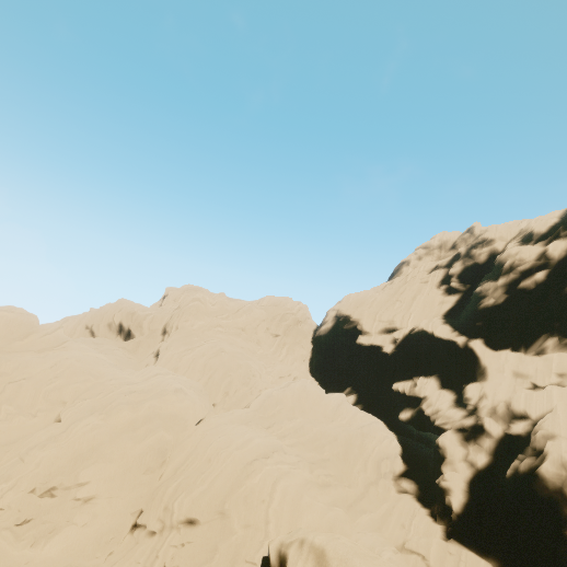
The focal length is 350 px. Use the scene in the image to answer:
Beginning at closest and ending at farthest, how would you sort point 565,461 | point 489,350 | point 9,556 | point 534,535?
point 9,556 < point 565,461 < point 534,535 < point 489,350

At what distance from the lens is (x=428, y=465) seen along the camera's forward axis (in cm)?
3099

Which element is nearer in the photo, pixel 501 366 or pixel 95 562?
pixel 95 562

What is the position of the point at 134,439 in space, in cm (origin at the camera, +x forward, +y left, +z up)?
(2290, 1005, -1048)

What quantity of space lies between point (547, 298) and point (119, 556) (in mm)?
36598

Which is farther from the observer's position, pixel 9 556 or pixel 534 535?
pixel 534 535

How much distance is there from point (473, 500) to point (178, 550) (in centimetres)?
2014

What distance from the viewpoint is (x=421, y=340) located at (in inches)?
1511

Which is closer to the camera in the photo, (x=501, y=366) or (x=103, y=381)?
(x=103, y=381)

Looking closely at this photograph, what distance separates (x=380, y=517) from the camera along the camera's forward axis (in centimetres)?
2735

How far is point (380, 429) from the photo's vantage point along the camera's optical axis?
33227mm

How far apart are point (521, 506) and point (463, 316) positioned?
16965 mm

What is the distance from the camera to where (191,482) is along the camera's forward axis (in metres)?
22.6

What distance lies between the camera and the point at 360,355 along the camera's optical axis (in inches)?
1759

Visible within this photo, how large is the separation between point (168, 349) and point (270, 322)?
57.3ft

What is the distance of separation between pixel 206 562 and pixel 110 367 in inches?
667

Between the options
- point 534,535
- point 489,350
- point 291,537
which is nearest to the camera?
point 291,537

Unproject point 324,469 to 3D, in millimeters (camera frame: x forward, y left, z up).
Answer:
(28068, -3170, -14784)

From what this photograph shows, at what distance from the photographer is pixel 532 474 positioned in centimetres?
2301

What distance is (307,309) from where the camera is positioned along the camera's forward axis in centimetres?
5694

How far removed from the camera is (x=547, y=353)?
96.9 feet

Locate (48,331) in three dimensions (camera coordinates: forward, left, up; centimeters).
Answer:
(2984, 2085, -427)

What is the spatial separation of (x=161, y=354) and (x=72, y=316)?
19.6m
